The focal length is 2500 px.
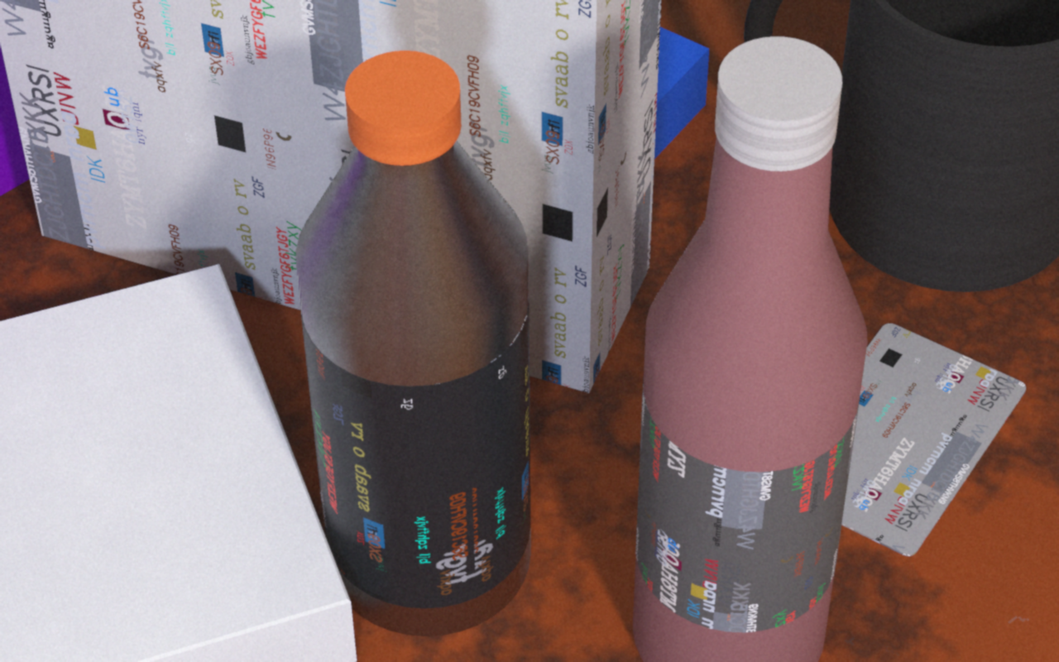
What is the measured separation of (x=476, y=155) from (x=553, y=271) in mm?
50

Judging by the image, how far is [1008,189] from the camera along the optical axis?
83.7 centimetres

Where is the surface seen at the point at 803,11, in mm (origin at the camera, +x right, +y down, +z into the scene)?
(107, -124, 973)

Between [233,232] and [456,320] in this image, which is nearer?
[456,320]

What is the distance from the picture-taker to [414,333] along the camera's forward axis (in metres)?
0.67

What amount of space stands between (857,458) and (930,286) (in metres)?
0.08

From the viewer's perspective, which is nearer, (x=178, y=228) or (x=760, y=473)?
(x=760, y=473)

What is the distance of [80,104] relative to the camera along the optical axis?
2.731 feet

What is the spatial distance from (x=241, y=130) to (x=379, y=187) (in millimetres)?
164

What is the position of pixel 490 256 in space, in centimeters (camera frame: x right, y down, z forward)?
(-1.1, -2.0, 67.6)

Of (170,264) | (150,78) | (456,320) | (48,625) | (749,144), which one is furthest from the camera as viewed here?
(170,264)

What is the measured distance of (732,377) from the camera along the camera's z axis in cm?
65.3

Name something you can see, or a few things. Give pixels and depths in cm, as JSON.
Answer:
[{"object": "bottle", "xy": [418, 360], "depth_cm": 68.1}]

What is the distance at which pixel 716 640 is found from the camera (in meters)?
0.73

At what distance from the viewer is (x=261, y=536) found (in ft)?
2.50

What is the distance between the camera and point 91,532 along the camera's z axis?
2.509ft

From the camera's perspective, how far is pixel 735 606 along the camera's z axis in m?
0.72

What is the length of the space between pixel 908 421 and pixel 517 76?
18.9 cm
